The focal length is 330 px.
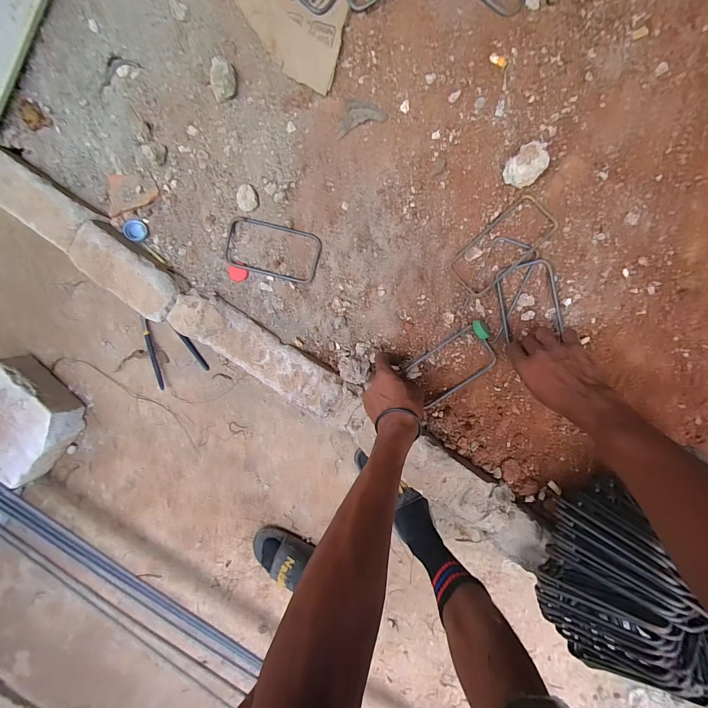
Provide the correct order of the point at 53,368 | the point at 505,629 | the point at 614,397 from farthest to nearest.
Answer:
1. the point at 53,368
2. the point at 505,629
3. the point at 614,397

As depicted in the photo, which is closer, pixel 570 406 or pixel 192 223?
pixel 570 406

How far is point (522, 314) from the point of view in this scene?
496mm

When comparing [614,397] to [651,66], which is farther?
[651,66]

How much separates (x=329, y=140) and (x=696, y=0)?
50.2 centimetres

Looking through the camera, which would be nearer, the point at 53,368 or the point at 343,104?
the point at 343,104

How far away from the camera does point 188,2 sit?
18.66 inches

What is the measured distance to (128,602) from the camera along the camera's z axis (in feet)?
2.78

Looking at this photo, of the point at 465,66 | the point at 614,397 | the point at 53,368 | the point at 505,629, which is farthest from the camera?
the point at 53,368

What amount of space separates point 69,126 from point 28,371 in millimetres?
520

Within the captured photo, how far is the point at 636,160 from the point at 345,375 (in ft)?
1.64

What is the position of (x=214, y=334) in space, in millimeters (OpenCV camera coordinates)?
(-214, -30, 511)

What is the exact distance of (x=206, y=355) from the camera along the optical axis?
71.4 centimetres

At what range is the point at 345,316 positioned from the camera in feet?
1.72

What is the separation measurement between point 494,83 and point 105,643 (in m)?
1.53

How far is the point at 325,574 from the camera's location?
0.869 feet

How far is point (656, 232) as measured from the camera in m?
0.45

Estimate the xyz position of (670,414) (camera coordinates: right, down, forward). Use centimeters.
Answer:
(47.4, 9.1, 49.8)

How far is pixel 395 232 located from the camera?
0.49m

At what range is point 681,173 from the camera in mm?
440

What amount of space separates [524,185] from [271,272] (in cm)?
38.3

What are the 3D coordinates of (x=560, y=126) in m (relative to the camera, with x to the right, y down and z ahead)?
(0.288, -0.318, 0.464)

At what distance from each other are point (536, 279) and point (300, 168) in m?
0.38
